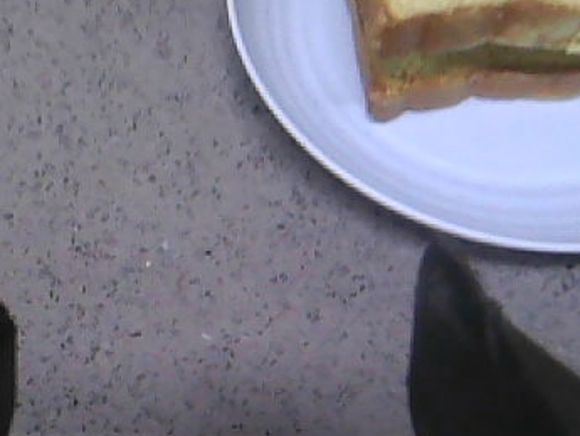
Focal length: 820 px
**Please compute the straight-line distance between the spot at (555, 49) and the spot at (207, 325). Answer in mm. Reply in plain English.**
It comes to 159 mm.

**Is the spot at (555, 49) nearer the camera than the spot at (399, 12), or is it the reverse? Reply in plain English.**
The spot at (399, 12).

**How far from the camera would you say the spot at (411, 130) is? Answer in mm. Reply in plain English.**
Its depth is about 321 mm.

